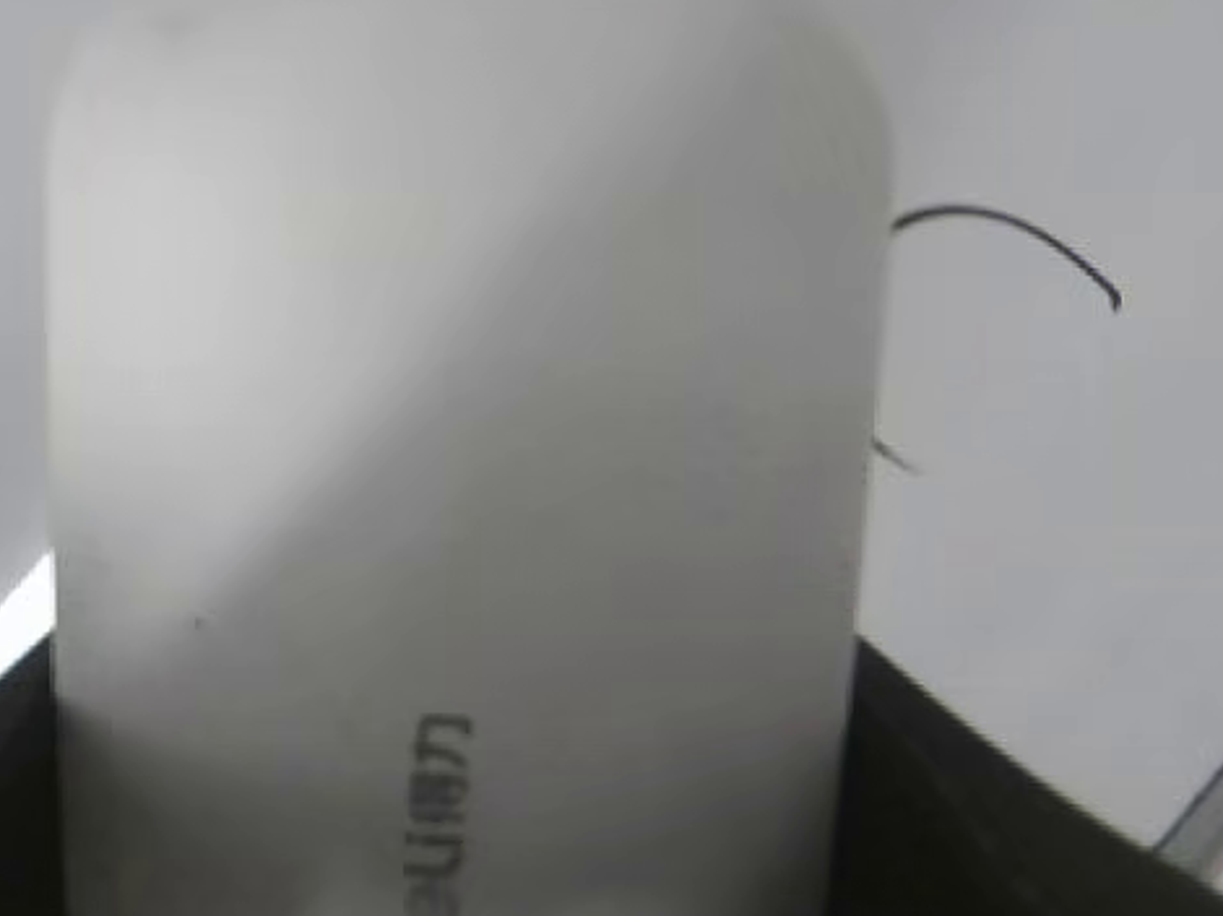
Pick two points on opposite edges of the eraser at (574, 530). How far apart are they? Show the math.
Real size ≈ 5.9 cm
Edges: (53, 530), (862, 530)
Size in the image = 862 - 53 = 809 px
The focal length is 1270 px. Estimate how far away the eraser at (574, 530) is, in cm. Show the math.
Distance from the camera = focal length * real size / size in the image = 1270 * 5.9 / 809 = 9.3 cm
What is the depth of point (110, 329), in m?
0.09
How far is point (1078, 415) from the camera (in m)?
0.33
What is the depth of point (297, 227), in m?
0.09
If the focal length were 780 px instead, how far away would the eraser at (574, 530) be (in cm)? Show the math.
Distance from the camera = focal length * real size / size in the image = 780 * 5.9 / 809 = 5.7 cm
